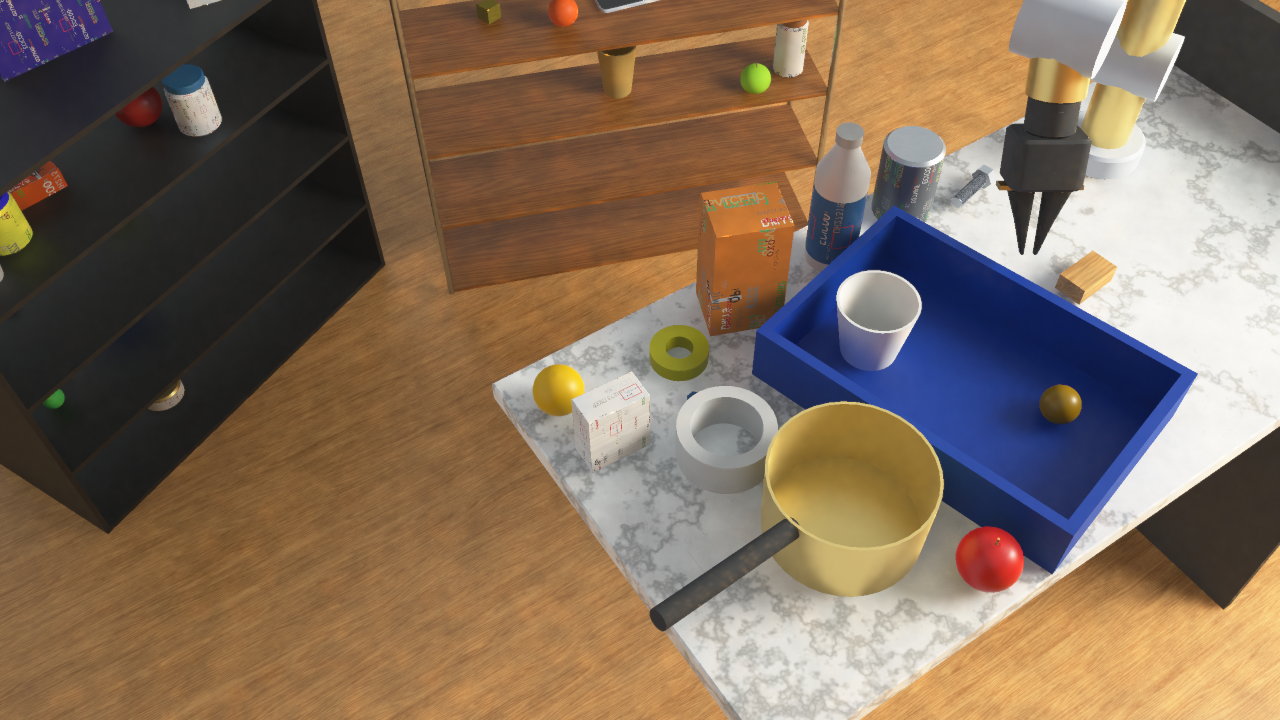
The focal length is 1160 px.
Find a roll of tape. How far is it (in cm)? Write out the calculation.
Location: (724, 412)
Edges: (708, 490), (738, 387)
Size in the image = sqrt((738 - 708)^2 + (490 - 387)^2) = 107 px
Actual size: about 11.5 cm
Distance = focal length * actual size / size in the image = 1160 * 11.5 / 107 = 124.7 cm
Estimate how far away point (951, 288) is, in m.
1.372
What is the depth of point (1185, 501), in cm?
203.2
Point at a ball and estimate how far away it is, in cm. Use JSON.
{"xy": [1060, 404], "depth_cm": 123.1}
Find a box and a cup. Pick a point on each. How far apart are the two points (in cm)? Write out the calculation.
Box: pixel (742, 256), depth: about 125.2 cm
Cup: pixel (877, 312), depth: about 132.8 cm
Gap across the image: about 17.1 cm
Depth gap = 132.8 - 125.2 = 7.6 cm
Total distance = sqrt(gap across the image^2 + depth gap^2) = sqrt(17.1^2 + 7.6^2) = 18.7 cm
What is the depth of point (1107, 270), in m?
1.374
